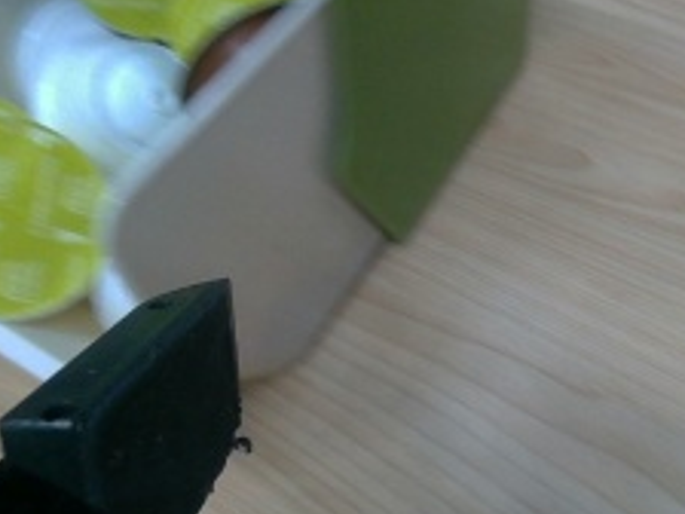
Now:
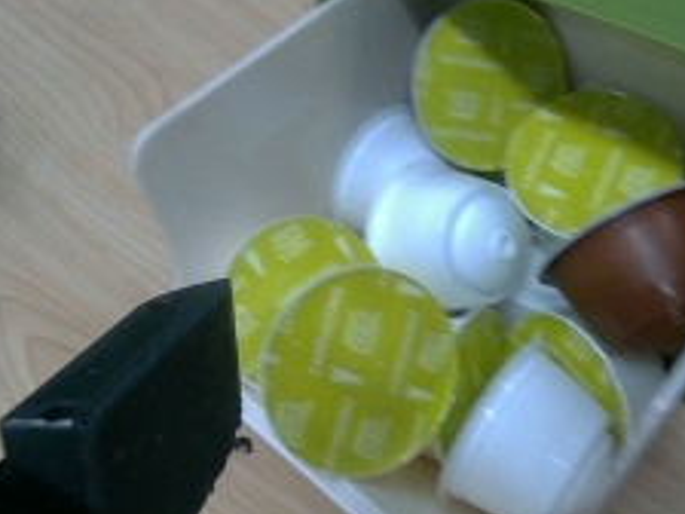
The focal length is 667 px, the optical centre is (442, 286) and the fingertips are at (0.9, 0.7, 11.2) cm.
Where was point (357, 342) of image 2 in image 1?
out of view
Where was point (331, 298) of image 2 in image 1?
out of view
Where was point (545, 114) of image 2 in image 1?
out of view
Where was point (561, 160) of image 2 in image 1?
[216, 15]
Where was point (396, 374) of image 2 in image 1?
[38, 218]
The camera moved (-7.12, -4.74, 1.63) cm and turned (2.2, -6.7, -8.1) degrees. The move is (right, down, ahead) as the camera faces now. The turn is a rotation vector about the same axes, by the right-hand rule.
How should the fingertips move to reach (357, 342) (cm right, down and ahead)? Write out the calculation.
Match in image 1: out of view, so can't triangulate
Depth by eye ≈ 16.6 cm
Right of the camera = (x − centre x) × depth ÷ focal length = (357 − 442) × 16.6 ÷ 667 = -2.1 cm
Down from the camera = (y − centre y) × depth ÷ focal length = (342 − 286) × 16.6 ÷ 667 = 1.4 cm
From the fingertips = (right, down, depth) − fingertips = (-2.1, 1.4, 16.6) − (0.9, 0.7, 11.2) = (-3.0, 0.7, 5.4) cm
Is that point where the fingertips would close? no
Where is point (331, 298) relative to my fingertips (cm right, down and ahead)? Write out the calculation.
Match in image 1: out of view, so can't triangulate
Depth by eye ≈ 16.3 cm
Right of the camera = (x − centre x) × depth ÷ focal length = (331 − 442) × 16.3 ÷ 667 = -2.7 cm
Down from the camera = (y − centre y) × depth ÷ focal length = (298 − 286) × 16.3 ÷ 667 = 0.3 cm
From the fingertips = (right, down, depth) − fingertips = (-2.7, 0.3, 16.3) − (0.9, 0.7, 11.2) = (-3.6, -0.4, 5.1) cm
Is that point where the fingertips would close? no
